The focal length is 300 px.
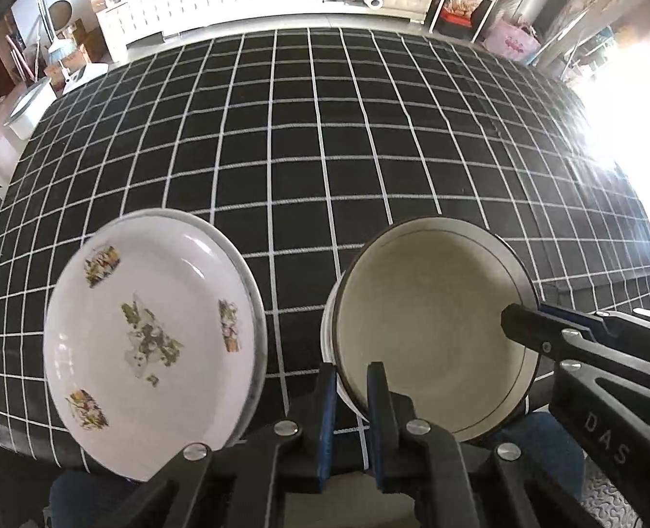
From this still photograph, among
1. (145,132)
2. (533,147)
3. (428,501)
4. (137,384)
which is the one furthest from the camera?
(533,147)

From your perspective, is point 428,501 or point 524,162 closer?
point 428,501

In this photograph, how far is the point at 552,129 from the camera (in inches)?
12.82

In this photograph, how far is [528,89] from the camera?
36.2cm

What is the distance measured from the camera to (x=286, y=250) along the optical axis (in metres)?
0.218

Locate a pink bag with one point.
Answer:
(510, 40)

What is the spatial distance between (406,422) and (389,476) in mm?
21

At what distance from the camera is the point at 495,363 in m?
0.116

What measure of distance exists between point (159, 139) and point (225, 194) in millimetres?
119

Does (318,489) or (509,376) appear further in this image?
(509,376)

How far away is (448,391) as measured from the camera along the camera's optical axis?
4.71 inches

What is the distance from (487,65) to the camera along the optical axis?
0.370 metres

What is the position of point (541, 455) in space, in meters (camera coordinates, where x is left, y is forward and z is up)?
(-0.152, 0.133, -0.132)

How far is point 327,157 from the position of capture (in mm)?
253

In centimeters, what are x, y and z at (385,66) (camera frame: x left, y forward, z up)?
(-7.3, 32.3, 26.6)

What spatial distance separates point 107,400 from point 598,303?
481mm

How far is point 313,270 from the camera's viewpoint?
0.701ft

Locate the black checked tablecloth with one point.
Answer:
(346,137)

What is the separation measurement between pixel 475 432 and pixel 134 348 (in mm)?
215
